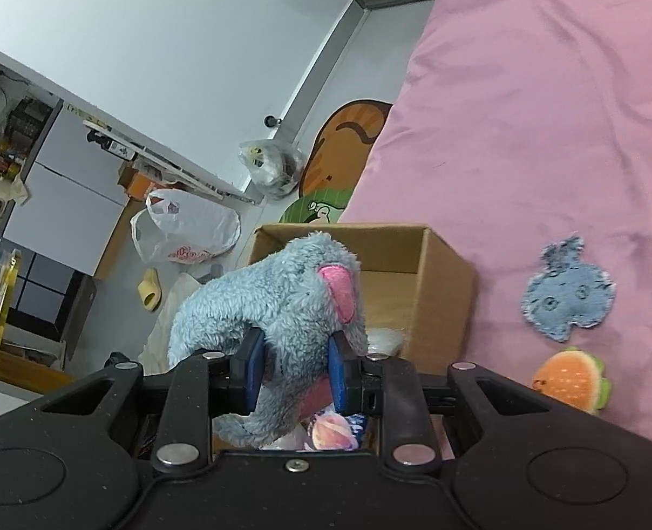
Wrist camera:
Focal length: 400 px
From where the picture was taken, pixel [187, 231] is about 1.221 m away.
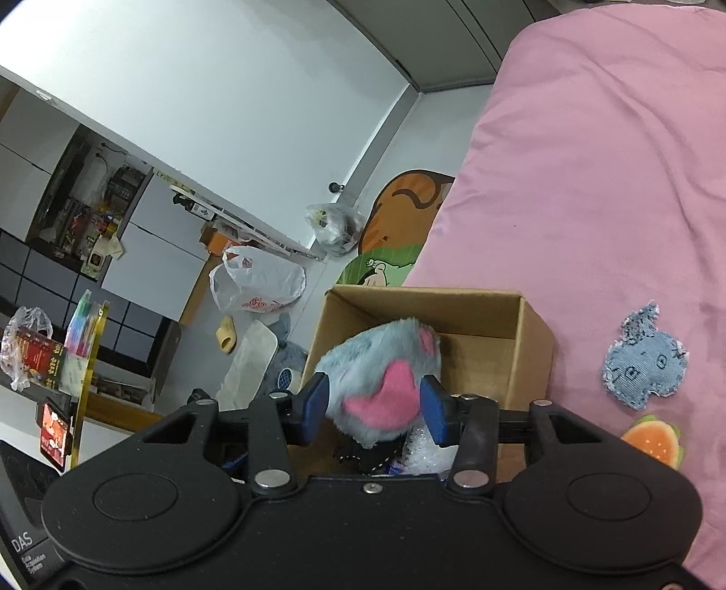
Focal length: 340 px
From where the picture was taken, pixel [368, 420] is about 0.205 m away.
